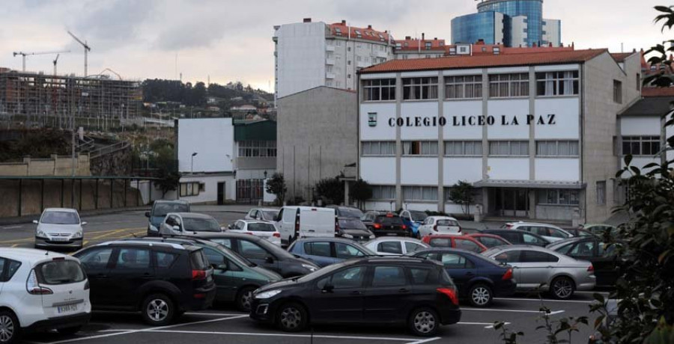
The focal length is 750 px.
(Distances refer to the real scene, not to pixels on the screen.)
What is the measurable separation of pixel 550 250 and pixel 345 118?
151ft

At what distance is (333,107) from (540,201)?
66.7 feet

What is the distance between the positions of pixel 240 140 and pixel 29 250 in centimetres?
6180

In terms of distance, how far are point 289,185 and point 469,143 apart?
1832 cm

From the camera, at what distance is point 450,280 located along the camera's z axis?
14727 mm

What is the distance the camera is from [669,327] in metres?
3.34

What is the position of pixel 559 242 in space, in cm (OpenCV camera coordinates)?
(705, 224, 2383)

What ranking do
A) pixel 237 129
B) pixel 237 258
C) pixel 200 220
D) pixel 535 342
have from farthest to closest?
pixel 237 129 → pixel 200 220 → pixel 237 258 → pixel 535 342

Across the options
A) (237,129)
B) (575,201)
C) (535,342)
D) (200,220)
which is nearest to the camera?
(535,342)

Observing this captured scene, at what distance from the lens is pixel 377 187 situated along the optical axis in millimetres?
60781

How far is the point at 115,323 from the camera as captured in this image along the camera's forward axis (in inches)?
588

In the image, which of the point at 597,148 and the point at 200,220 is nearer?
the point at 200,220

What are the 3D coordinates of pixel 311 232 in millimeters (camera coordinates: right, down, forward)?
(-1057, 2572, 31734)

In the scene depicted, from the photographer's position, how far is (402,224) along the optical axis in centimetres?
3900

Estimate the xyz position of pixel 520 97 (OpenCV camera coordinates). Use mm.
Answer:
(13509, -5475, 55344)

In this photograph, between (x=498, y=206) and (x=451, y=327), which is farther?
(x=498, y=206)

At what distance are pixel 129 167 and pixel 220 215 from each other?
2251cm

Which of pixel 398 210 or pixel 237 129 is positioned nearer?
pixel 398 210

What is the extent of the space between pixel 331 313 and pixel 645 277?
401 inches

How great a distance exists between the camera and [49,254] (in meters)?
13.0

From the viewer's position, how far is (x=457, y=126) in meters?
57.6

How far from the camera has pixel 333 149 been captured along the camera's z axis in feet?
217

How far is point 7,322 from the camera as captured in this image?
40.0ft
